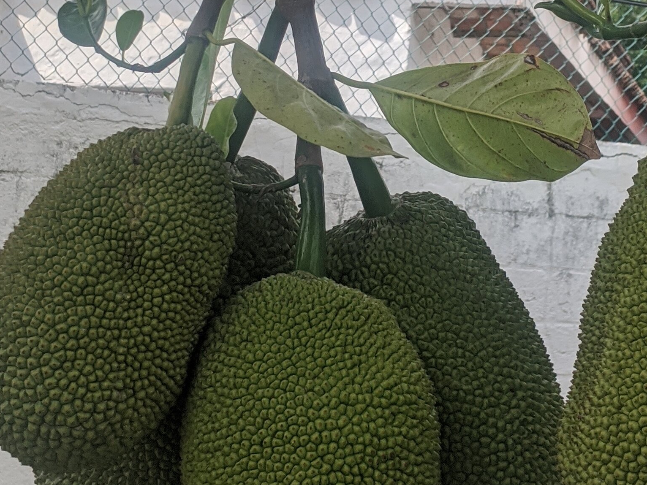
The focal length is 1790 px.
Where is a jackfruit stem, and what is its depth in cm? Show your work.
Pixel: (243, 101)
Opposite edges: (229, 158), (281, 11)
Size in the image = sqrt((281 - 229)^2 + (158 - 11)^2) = 156 px
Physical size ≈ 13.5 cm
Depth = focal length * physical size / size in the image = 1790 * 13.5 / 156 = 154.9 cm
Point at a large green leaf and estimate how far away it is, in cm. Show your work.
Pixel: (488, 117)
Opposite edges: (339, 78), (592, 134)
Size in the image = sqrt((592 - 339)^2 + (134 - 78)^2) = 259 px
Physical size ≈ 19.8 cm
Depth = focal length * physical size / size in the image = 1790 * 19.8 / 259 = 136.8 cm
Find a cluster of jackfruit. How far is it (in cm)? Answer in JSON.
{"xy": [268, 413], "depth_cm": 139.3}
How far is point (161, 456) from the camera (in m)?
1.530
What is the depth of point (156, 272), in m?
1.428
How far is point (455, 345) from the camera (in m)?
1.511
